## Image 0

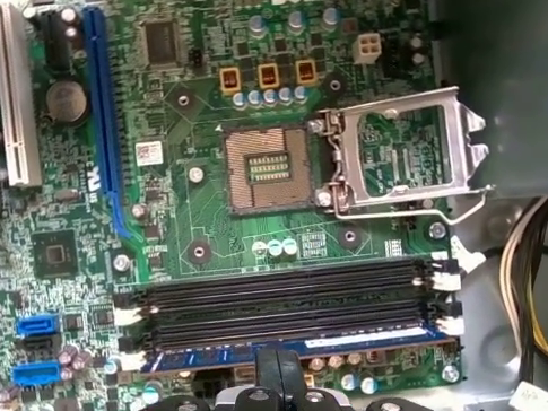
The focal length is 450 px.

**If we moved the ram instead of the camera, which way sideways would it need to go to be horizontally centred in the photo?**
left

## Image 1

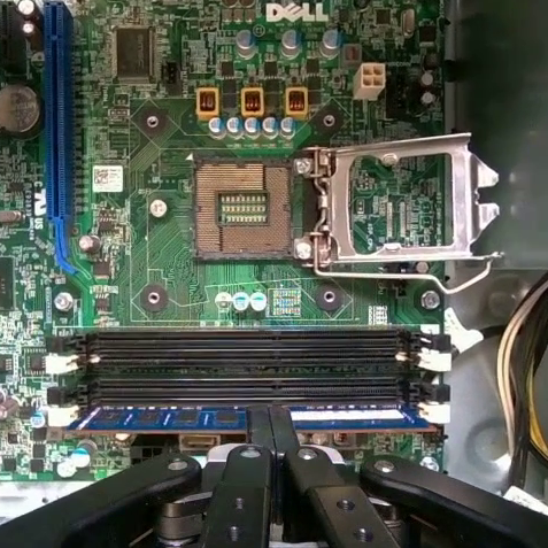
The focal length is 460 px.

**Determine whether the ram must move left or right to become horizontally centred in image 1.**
right

